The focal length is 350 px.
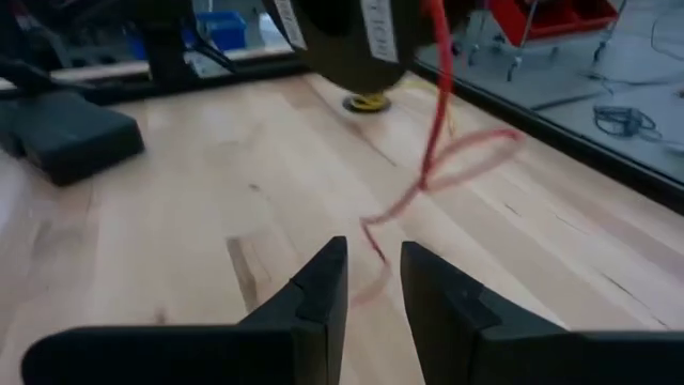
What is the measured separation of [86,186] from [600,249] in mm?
448

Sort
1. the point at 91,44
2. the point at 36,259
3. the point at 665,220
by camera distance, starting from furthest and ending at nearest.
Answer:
the point at 91,44
the point at 665,220
the point at 36,259

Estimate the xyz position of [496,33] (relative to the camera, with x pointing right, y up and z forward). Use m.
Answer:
(1.340, 1.407, 3.016)

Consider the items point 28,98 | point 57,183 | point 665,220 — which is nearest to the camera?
point 665,220

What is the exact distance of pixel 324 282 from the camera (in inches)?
2.96

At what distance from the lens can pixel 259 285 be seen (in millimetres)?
237

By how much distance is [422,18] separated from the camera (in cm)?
8.4

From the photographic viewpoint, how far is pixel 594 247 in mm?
265

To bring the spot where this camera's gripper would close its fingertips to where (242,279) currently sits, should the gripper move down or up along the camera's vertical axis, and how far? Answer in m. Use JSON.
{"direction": "down", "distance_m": 0.041}

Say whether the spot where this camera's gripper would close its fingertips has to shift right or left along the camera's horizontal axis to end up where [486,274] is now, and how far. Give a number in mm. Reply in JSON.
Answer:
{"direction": "right", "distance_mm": 91}

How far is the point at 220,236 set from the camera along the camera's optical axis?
0.898 ft

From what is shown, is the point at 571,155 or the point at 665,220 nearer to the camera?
the point at 665,220

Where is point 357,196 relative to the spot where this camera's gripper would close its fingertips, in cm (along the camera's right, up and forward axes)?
(0.2, 1.7, 20.6)

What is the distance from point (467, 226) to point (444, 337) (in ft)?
0.74

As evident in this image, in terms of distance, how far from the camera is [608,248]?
0.26 metres

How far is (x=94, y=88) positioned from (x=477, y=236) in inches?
19.74

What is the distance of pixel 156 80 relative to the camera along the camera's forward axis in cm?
48.5

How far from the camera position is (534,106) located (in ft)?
7.58

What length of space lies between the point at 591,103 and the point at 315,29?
2879 millimetres

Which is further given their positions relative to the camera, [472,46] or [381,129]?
[472,46]

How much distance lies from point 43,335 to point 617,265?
385 mm

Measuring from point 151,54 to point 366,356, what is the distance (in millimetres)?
477

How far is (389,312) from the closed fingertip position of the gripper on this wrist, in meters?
0.13

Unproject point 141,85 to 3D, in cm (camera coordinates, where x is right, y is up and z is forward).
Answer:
(-28.5, 15.4, 48.4)

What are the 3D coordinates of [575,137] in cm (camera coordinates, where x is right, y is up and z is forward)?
(24.8, 6.1, 36.8)

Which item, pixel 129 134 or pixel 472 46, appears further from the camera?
pixel 472 46

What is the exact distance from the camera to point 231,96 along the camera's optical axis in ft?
1.63
